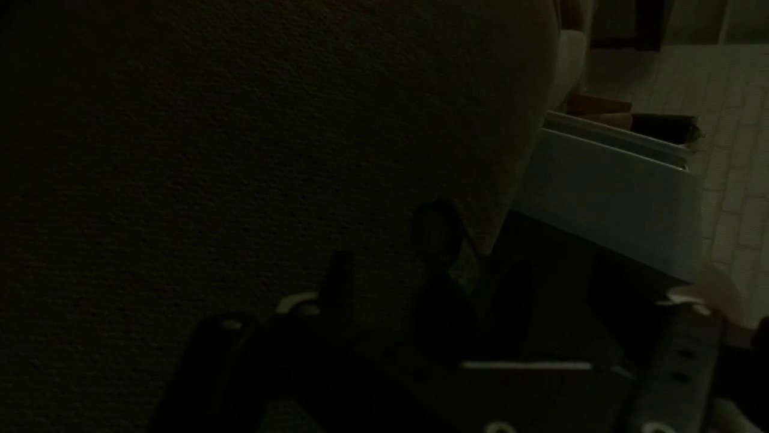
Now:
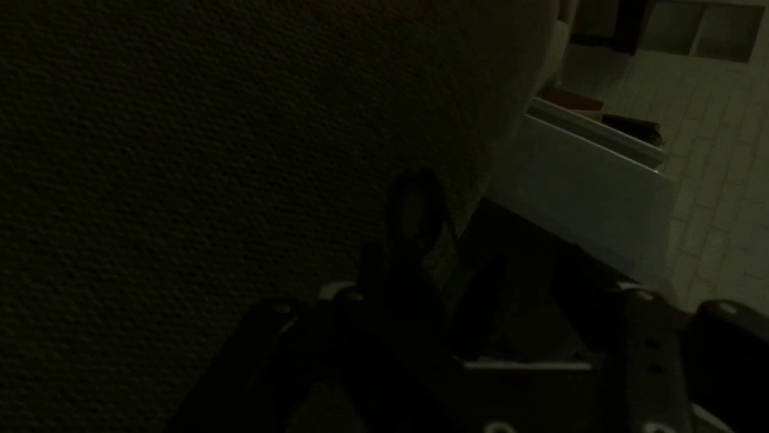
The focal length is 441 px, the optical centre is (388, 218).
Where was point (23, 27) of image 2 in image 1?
[122, 120]
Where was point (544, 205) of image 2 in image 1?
[574, 213]
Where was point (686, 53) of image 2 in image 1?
[715, 41]
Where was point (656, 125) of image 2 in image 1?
[692, 118]
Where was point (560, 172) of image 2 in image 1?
[586, 180]
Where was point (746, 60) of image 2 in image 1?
out of view
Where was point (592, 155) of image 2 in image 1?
[615, 160]
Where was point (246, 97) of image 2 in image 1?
[294, 152]
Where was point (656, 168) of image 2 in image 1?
[685, 166]
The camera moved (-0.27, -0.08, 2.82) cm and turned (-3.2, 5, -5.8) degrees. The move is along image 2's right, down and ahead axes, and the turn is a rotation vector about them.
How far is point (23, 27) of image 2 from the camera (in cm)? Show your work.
Match in image 1: (122, 120)
Lens distortion: small
With the camera's turn undone = (122, 120) rotated by (3.2, -5, 5.8) degrees = (75, 57)
Disparity in x = 75 - 23 = 52 px
Pixels from centre = 75 - 388 = -313 px
Depth = (focal length * move right - pixels from centre * move ahead) / disparity = (441 * (-0.27) - (-313) * 2.82) / 52 = (-119.07 - (-882.66)) / 52 = 763.59 / 52 = 14.7 cm
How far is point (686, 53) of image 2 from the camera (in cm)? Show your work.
Match in image 1: (715, 41)
Lens distortion: small
With the camera's turn undone = (715, 41) rotated by (3.2, -5, 5.8) degrees = (681, 55)
Disparity in x = 681 - 686 = -5 px, too small to triangulate
Depth ~ 203.4 cm
